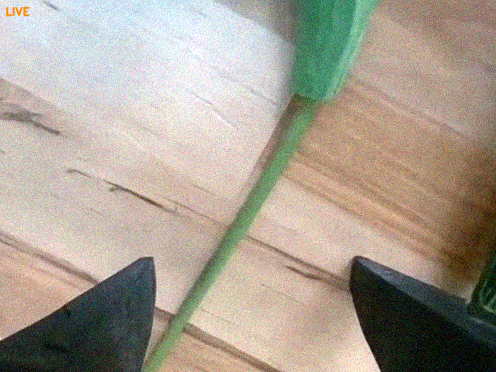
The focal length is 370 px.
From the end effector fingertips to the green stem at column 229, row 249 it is 1.1 centimeters.
